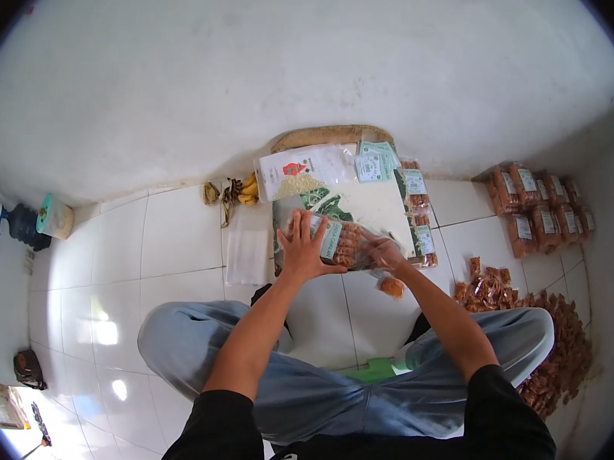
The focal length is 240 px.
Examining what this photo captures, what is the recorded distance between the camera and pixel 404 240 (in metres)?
0.594

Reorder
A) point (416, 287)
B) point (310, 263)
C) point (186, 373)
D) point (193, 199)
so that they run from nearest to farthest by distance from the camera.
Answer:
point (186, 373)
point (416, 287)
point (310, 263)
point (193, 199)

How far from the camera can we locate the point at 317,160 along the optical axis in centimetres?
66.9

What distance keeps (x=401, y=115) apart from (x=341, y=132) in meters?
0.197

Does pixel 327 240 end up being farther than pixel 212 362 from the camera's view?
Yes

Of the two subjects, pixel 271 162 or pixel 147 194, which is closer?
pixel 271 162

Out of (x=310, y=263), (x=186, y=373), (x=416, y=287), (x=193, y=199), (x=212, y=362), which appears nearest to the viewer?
(x=186, y=373)

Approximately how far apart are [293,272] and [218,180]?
61.6 centimetres

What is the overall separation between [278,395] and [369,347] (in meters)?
0.426

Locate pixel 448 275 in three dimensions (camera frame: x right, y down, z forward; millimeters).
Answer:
(491, 153, 700)

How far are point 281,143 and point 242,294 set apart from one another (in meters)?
0.500

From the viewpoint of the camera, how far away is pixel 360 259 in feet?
1.816

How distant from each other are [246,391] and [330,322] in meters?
0.456

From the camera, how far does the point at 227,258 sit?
30.94 inches

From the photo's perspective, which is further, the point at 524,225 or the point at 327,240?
the point at 524,225

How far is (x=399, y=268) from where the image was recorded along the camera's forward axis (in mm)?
460

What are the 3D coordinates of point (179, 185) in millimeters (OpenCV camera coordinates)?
(-571, -205, 930)

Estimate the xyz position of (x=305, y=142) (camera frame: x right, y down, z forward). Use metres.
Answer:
(-0.004, -0.272, 0.695)

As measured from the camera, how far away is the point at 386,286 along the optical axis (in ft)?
2.349

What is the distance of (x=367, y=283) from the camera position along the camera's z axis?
2.384ft

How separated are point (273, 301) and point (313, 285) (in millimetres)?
332

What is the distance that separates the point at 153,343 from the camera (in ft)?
0.809

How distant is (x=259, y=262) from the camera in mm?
757
